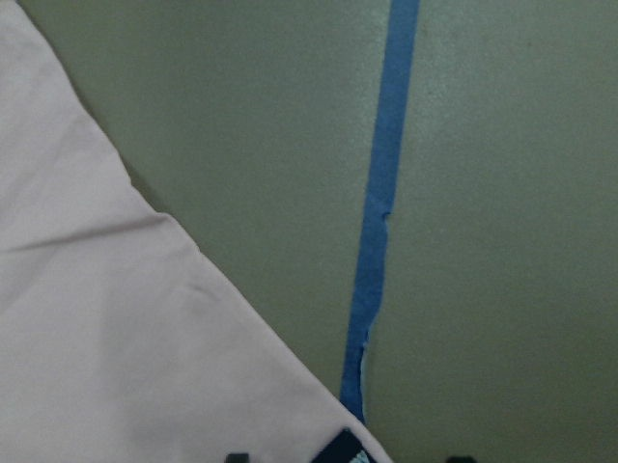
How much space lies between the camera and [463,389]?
14.8 cm

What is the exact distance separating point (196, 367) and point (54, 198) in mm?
80

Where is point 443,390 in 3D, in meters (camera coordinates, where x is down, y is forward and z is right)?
(0.053, 0.149, 0.044)

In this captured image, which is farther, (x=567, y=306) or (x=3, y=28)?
(x=3, y=28)

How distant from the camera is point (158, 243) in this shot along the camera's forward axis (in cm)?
15.9

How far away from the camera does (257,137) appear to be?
0.532 feet

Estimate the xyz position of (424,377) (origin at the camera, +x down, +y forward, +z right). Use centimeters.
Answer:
(4.9, 14.9, 3.8)

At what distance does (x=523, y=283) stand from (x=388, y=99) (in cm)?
7.9

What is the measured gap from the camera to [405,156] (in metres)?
0.159

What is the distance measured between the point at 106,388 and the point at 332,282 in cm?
8.6

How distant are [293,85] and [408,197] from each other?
59mm

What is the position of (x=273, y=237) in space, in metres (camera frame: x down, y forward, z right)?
(0.003, 0.157, -0.013)

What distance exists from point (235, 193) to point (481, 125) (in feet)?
0.298

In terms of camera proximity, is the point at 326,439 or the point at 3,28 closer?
the point at 326,439

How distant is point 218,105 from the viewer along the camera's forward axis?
164 millimetres

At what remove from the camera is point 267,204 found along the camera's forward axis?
6.25 inches

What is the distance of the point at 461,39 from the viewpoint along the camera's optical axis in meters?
0.163

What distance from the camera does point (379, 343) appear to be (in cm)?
15.1

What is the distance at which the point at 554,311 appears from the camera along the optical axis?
0.492 feet

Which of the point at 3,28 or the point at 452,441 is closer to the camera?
the point at 452,441

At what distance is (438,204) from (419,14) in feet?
0.234
